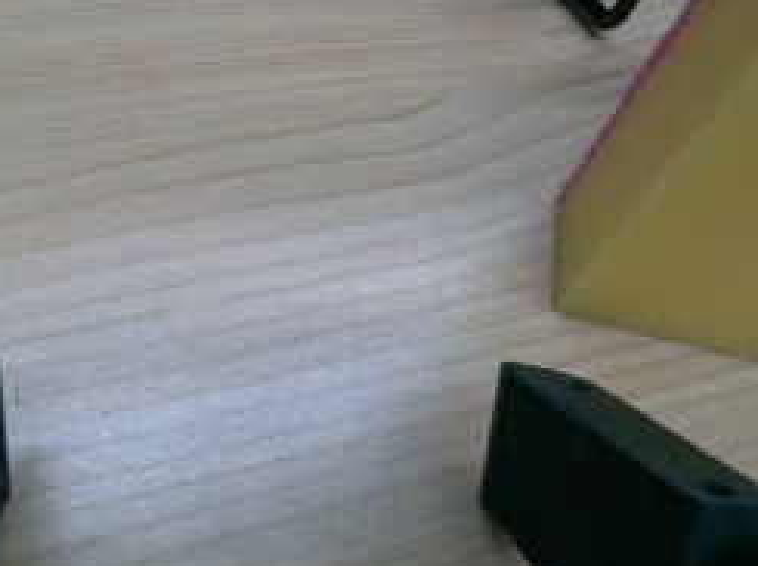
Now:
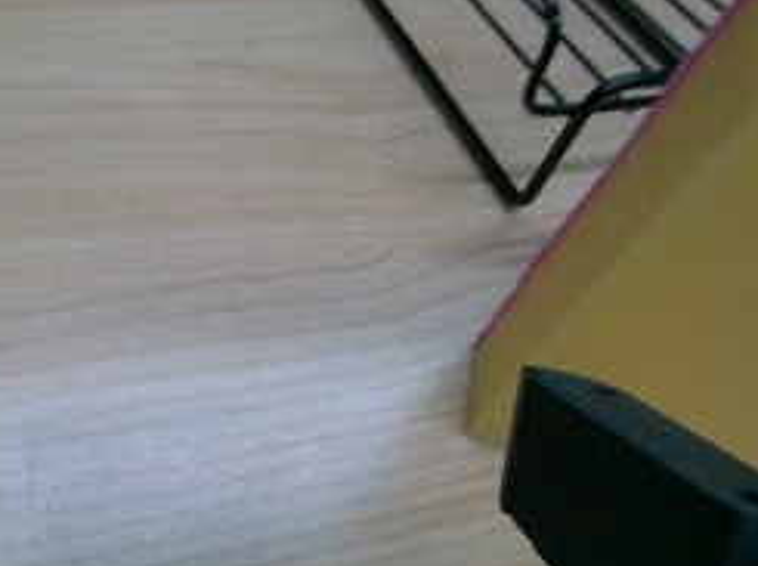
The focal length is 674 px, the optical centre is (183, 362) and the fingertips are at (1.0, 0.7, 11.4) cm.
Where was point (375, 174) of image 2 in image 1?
[419, 7]
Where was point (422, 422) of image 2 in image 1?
[494, 297]
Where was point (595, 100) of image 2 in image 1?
out of view
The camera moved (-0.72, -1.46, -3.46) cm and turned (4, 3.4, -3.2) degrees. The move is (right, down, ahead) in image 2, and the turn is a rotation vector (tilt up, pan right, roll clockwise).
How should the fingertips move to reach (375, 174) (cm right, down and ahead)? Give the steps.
Match in image 1: (419, 7)
Lens distortion: small
Corrected for the turn = (419, 7) rotated by (-4, -3.4, 3.2) degrees = (385, 83)
Parallax in y = 83 - 174 = -91 px
Pixels from centre = 83 - 362 = -279 px
Depth = (focal length * move down - pixels from centre * move ahead) / parallax = (674 * (-1.46) - (-279) * (-3.46)) / (-91) = (-984.04 - 965.34) / (-91) = -1949.38 / (-91) = 21.4 cm
Right of the camera = (x - centre x) * depth / focal length = (375 - 183) * 21.4 / 674 = 6.1 cm
Down from the camera = (y - centre y) * depth / focal length = (174 - 362) * 21.4 / 674 = -6.0 cm
Offset = (right, down, depth) - fingertips = (6.1, -6.0, 21.4) - (1.0, 0.7, 11.4) = (5.1, -6.7, 10.0) cm
Between the fingers? no
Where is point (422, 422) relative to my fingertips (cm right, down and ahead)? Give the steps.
Match in image 1: (494, 297)
Lens distortion: small
Corrected for the turn = (494, 297) rotated by (-4, -3.4, 3.2) degrees = (448, 361)
Parallax in y = 361 - 422 = -61 px
Pixels from centre = 361 - 362 = -1 px
Depth = (focal length * move down - pixels from centre * move ahead) / parallax = (674 * (-1.46) - (-1) * (-3.46)) / (-61) = (-984.04 - 3.46) / (-61) = -987.5 / (-61) = 16.2 cm
Right of the camera = (x - centre x) * depth / focal length = (422 - 183) * 16.2 / 674 = 5.7 cm
Down from the camera = (y - centre y) * depth / focal length = (422 - 362) * 16.2 / 674 = 1.4 cm
Offset = (right, down, depth) - fingertips = (5.7, 1.4, 16.2) - (1.0, 0.7, 11.4) = (4.7, 0.7, 4.8) cm
Between the fingers? no
